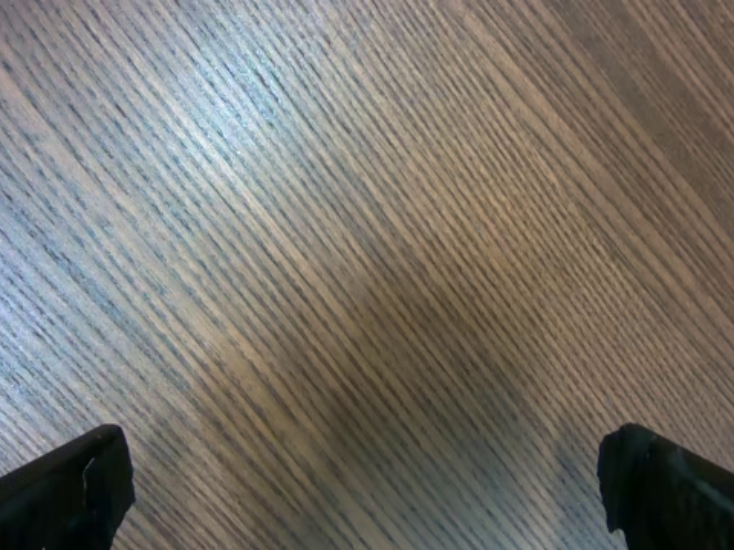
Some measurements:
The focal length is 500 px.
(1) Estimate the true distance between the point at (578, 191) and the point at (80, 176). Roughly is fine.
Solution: roughly 12 cm
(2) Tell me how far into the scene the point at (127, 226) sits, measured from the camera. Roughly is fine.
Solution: Maybe 12 cm.
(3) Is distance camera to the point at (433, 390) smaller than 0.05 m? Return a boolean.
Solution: False
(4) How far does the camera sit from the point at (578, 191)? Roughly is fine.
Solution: Maybe 12 cm.
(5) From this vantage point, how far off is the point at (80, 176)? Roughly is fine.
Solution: Looks like 11 cm.
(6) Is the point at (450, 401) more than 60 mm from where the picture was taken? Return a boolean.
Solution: True
